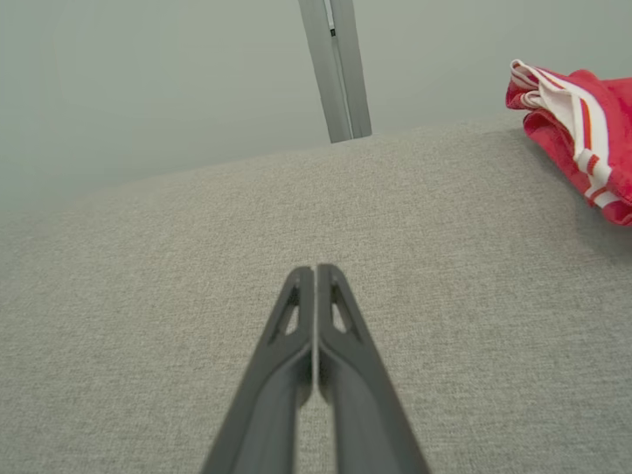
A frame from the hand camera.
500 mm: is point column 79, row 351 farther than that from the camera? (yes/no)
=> no
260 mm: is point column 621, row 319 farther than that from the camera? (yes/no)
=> no
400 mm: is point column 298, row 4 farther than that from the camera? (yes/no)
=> yes
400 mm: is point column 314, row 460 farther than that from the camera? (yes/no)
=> no
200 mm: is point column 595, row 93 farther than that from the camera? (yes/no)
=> yes
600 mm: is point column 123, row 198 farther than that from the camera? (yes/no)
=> no
